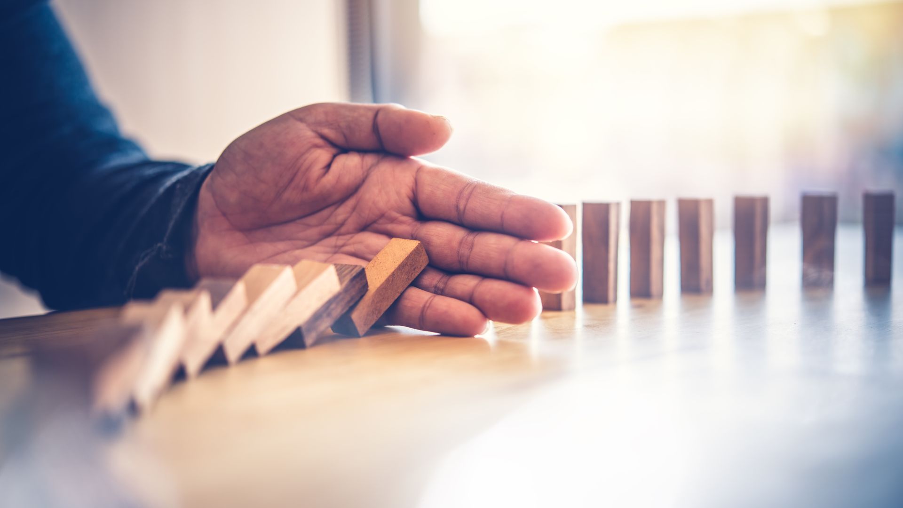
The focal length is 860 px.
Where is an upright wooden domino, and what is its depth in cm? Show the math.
Position in the image: (572, 250)
Endpoints: (557, 309), (573, 204)
Apparent size = sqrt((573 - 557)**2 + (309 - 204)**2) = 106 px
Physical size ~ 5.3 cm
Distance from the camera = focal length * physical size / apparent size = 860 * 5.3 / 106 = 43.0 cm
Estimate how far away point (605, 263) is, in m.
0.443
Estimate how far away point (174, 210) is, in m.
0.439
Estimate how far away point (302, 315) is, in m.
0.339
